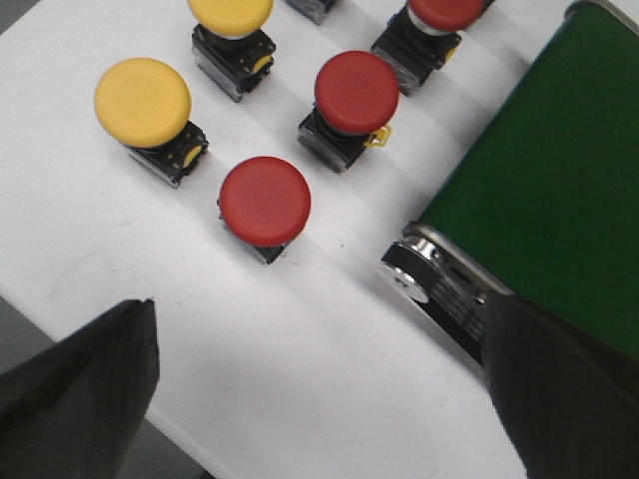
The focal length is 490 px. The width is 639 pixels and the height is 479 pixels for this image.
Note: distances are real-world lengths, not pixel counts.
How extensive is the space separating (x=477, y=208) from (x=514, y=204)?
18mm

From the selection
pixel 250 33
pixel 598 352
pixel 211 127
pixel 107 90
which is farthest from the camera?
pixel 211 127

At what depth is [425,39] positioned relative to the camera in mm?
252

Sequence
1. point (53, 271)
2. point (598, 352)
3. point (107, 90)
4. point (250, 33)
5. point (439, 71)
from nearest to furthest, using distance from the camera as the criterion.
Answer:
point (598, 352) → point (107, 90) → point (250, 33) → point (53, 271) → point (439, 71)

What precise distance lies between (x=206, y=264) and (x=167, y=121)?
0.092m

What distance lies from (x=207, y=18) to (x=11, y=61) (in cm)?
13.4

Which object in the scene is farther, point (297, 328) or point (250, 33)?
point (297, 328)

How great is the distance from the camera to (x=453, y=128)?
0.994 feet

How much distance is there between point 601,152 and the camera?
0.772 feet

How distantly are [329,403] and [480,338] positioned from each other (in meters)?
0.091

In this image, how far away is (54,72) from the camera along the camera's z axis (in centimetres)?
27.4

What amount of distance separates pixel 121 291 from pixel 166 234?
0.123ft

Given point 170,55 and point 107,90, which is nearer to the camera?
point 107,90

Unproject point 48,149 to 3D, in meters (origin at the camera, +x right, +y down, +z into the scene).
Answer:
(-0.146, -0.037, 0.266)

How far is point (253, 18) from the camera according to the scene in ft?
0.712

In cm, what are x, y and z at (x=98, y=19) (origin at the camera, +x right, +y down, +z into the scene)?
(-12.7, -11.4, 28.4)

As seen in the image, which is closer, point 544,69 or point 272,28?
point 544,69

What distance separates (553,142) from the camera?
0.233 metres

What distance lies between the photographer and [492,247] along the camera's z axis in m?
0.218

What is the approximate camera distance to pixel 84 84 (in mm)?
275

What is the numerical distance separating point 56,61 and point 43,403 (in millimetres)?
263

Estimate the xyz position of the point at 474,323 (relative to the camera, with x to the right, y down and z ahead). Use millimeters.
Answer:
(68, 47, 218)

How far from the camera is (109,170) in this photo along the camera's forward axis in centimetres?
26.9
